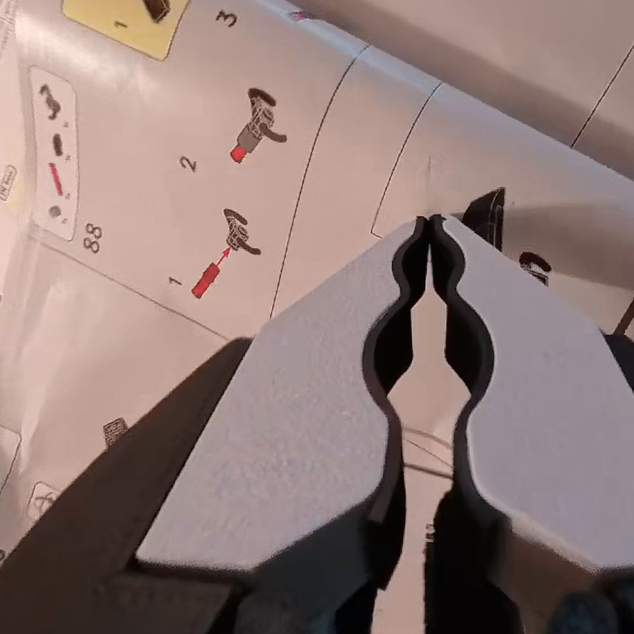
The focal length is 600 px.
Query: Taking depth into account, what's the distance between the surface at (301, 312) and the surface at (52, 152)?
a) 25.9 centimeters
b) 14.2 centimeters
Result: b) 14.2 centimeters
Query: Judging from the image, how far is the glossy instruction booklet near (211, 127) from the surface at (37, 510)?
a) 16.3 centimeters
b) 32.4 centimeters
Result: a) 16.3 centimeters
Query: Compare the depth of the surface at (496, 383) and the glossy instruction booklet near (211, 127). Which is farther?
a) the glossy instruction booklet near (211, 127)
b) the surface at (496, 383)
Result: a) the glossy instruction booklet near (211, 127)
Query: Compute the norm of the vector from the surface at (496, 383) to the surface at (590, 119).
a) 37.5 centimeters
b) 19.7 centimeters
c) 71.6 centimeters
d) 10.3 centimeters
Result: d) 10.3 centimeters
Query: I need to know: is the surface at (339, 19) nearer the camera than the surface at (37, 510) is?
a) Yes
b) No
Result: a) Yes
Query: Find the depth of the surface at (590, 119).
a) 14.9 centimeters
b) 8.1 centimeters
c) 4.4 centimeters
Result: a) 14.9 centimeters
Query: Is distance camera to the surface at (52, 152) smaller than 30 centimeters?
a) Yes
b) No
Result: a) Yes
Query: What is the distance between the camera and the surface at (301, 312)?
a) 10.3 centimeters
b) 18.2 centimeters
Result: a) 10.3 centimeters
